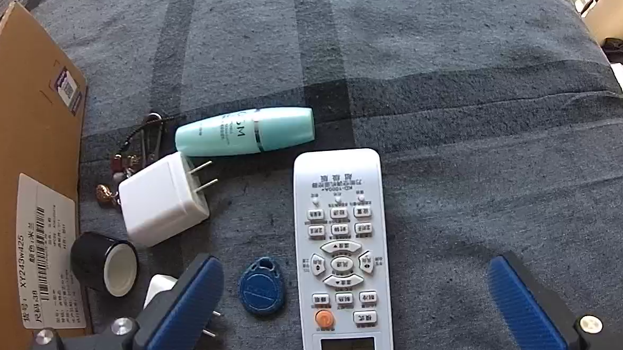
> Suppose the blue key fob is pushed on its left side, camera view. Does it slide toward the white charger plug?
no
> If a robot misplaced the black cap at x=103, y=264 onto the white remote control's location, which direction in the image fixes it, left or right?
left
> Would the white charger plug get closer to the centre if the camera's view shifted left?
yes
> Loading items starting from the right side of the image, is the mint green bottle at x=246, y=130 loaded before or after the white remote control?
after
